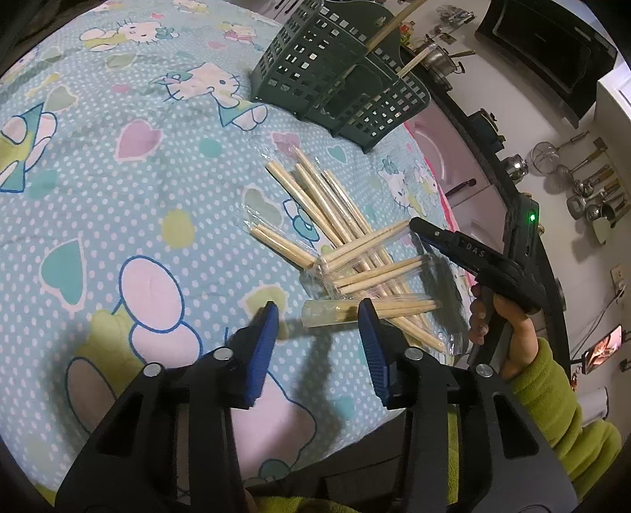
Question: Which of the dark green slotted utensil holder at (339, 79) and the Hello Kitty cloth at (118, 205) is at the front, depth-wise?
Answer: Hello Kitty cloth

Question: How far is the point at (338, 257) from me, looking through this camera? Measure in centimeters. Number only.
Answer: 15.1

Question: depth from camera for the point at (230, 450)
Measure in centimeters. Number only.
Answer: 4.3

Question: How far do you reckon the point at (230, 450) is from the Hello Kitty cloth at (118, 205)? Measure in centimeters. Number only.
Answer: 11.3

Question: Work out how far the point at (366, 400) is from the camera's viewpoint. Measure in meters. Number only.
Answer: 0.135

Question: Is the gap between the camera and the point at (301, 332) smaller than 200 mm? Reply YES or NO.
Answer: YES

